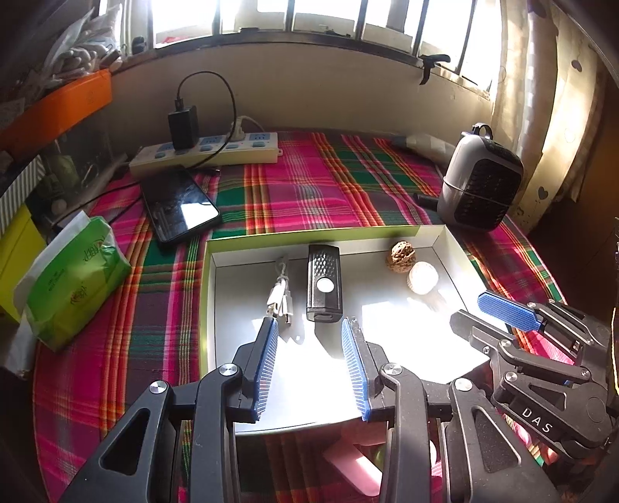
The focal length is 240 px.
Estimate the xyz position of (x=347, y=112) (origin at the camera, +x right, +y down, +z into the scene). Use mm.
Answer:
(84, -326, 436)

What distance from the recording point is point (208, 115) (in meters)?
0.382

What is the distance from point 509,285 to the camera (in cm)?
23.4

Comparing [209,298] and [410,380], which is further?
[209,298]

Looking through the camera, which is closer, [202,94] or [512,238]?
[512,238]

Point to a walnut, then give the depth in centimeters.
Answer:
(400, 257), 20.8 centimeters

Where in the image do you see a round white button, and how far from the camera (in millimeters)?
[324,286], 181 millimeters

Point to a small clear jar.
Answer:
(423, 278)

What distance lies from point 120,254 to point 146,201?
0.355 feet

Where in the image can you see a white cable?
(280, 298)

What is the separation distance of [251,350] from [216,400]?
32mm

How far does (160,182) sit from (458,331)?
1.238 ft

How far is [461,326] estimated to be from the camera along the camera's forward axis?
0.436ft

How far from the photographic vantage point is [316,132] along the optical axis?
17.53 inches

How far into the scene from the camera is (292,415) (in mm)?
138

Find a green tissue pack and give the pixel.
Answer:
(73, 274)

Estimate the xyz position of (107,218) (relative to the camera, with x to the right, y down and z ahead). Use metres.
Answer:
(-0.279, -0.062, 0.237)

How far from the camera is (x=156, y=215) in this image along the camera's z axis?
235 millimetres

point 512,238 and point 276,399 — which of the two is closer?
point 276,399

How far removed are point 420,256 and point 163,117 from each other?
1.695 ft

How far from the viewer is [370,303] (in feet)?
0.657

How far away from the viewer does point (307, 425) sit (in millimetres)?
107

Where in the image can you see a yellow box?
(15, 251)
